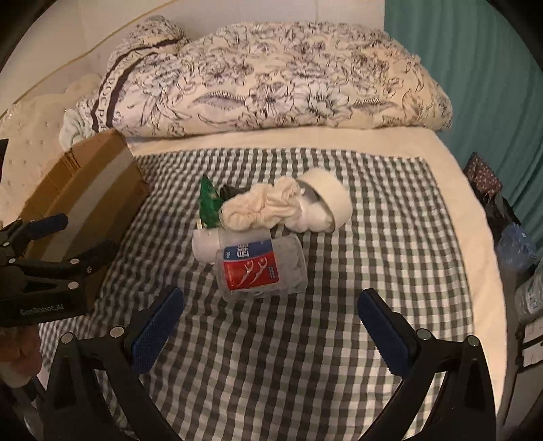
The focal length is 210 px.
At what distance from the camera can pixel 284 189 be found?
22.1 cm

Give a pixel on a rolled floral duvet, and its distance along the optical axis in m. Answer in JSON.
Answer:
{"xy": [272, 78], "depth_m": 0.378}

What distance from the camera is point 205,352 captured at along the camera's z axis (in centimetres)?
19.2

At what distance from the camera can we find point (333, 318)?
20.4 cm

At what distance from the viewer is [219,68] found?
374 mm

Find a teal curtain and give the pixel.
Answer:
(475, 61)

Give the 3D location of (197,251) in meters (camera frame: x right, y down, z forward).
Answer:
(-0.089, 0.028, 0.241)

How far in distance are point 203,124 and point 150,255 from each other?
0.320 m

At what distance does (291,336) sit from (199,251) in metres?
0.143

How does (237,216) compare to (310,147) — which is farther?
(310,147)

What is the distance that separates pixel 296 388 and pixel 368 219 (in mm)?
230

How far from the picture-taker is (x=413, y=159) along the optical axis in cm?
31.0

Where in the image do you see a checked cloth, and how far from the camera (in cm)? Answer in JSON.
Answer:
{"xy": [278, 356], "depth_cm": 18.5}

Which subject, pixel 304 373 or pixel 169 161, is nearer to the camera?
pixel 304 373

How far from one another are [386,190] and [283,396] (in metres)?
0.315

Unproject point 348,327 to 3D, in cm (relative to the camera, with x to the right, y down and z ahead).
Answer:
(8.2, 10.6, 19.5)

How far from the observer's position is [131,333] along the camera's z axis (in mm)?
61

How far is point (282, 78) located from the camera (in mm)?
377

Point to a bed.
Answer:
[451, 176]

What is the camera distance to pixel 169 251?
0.901 feet

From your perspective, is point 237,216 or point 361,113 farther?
point 361,113
